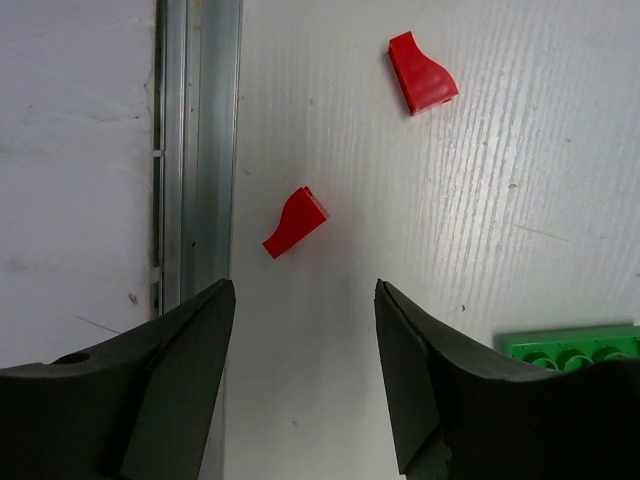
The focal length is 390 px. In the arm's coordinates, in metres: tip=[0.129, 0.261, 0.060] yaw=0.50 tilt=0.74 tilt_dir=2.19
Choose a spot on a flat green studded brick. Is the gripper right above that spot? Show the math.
Flat green studded brick: pixel (570, 345)
Going straight down, the gripper lands at: (318, 263)
Offset right in the picture ≈ 0.120 m
Offset up in the picture ≈ -0.034 m
Picture right, in the arm's axes = (cos(yaw), sin(yaw)) = (cos(0.50), sin(0.50)) = (0.878, 0.479)
Picture up, in the arm's axes = (-sin(yaw), cos(yaw)) = (-0.479, 0.878)
Move = offset right × picture right + offset up × picture up = 0.120 × (0.878, 0.479) + (-0.034) × (-0.479, 0.878) = (0.122, 0.028) m
Target = tip + move = (0.129, 0.261) + (0.122, 0.028) = (0.251, 0.289) m
Length of the move = √(0.122² + 0.028²) = 0.125 m
Lined up (within 0.02 m)? 0.125 ≥ 0.02, so no
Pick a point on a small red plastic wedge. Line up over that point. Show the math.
Small red plastic wedge: pixel (296, 222)
Going straight down, the gripper lands at: (318, 263)
Offset right in the picture ≈ -0.009 m
Offset up in the picture ≈ 0.022 m
Picture right, in the arm's axes = (cos(yaw), sin(yaw)) = (cos(0.50), sin(0.50)) = (0.878, 0.479)
Picture up, in the arm's axes = (-sin(yaw), cos(yaw)) = (-0.479, 0.878)
Move = offset right × picture right + offset up × picture up = -0.009 × (0.878, 0.479) + 0.022 × (-0.479, 0.878) = (-0.018, 0.015) m
Target = tip + move = (0.129, 0.261) + (-0.018, 0.015) = (0.111, 0.276) m
Length of the move = √((-0.018)² + 0.015²) = 0.023 m
Lined up before the move (within 0.02 m)? 0.023 ≥ 0.02, so no
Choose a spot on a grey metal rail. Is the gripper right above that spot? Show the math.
Grey metal rail: pixel (195, 150)
Going straight down, the gripper lands at: (318, 263)
Offset right in the picture ≈ -0.062 m
Offset up in the picture ≈ 0.057 m
Picture right, in the arm's axes = (cos(yaw), sin(yaw)) = (cos(0.50), sin(0.50)) = (0.878, 0.479)
Picture up, in the arm's axes = (-sin(yaw), cos(yaw)) = (-0.479, 0.878)
Move = offset right × picture right + offset up × picture up = -0.062 × (0.878, 0.479) + 0.057 × (-0.479, 0.878) = (-0.082, 0.020) m
Target = tip + move = (0.129, 0.261) + (-0.082, 0.020) = (0.047, 0.281) m
Length of the move = √((-0.082)² + 0.020²) = 0.084 m
Lined up (within 0.02 m)? 0.084 ≥ 0.02, so no
